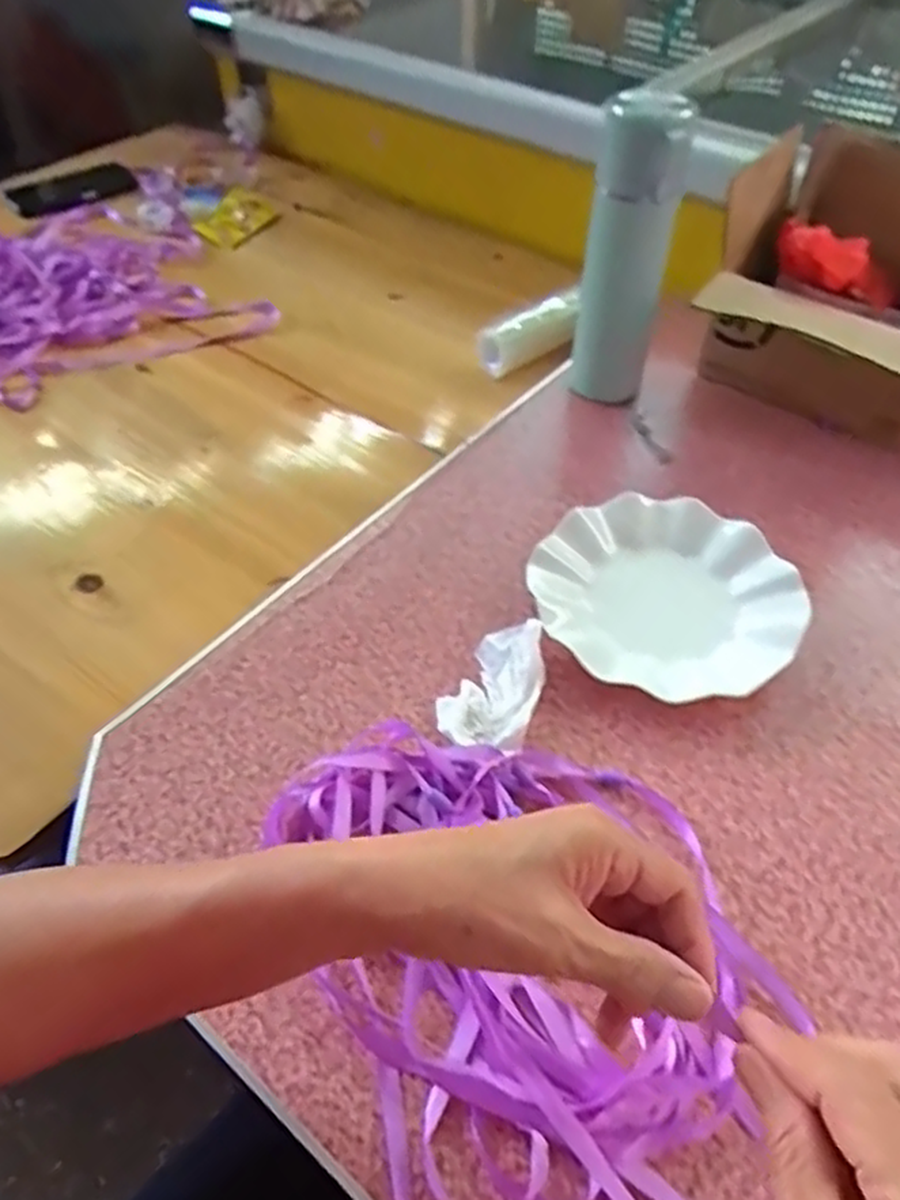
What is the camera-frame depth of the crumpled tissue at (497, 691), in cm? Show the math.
Edge pixels: (533, 618), (484, 746)
Actual size across the line of sight: about 9.0 cm
Apparent size = sqrt((533 - 484)^2 + (746 - 618)^2) = 137 px
Focal length: about 790 px
Depth = focal length * actual size / apparent size = 790 * 9.0 / 137 = 51.9 cm
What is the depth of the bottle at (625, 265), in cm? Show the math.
Edge pixels: (655, 91), (600, 402)
Actual size across the line of sight: about 26.4 cm
Apparent size = sqrt((655 - 600)^2 + (402 - 91)^2) = 316 px
Depth = focal length * actual size / apparent size = 790 * 26.4 / 316 = 66.0 cm
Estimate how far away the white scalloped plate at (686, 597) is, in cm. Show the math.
Edge pixels: (532, 597), (809, 597)
Actual size across the line of sight: about 19.9 cm
Apparent size = 809 - 532 = 277 px
Depth = focal length * actual size / apparent size = 790 * 19.9 / 277 = 56.8 cm
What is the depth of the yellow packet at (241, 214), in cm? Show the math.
Edge pixels: (209, 243), (262, 197)
Actual size across the line of sight: about 8.9 cm
Apparent size = sqrt((262 - 209)^2 + (243 - 197)^2) = 70 px
Depth = focal length * actual size / apparent size = 790 * 8.9 / 70 = 100.4 cm
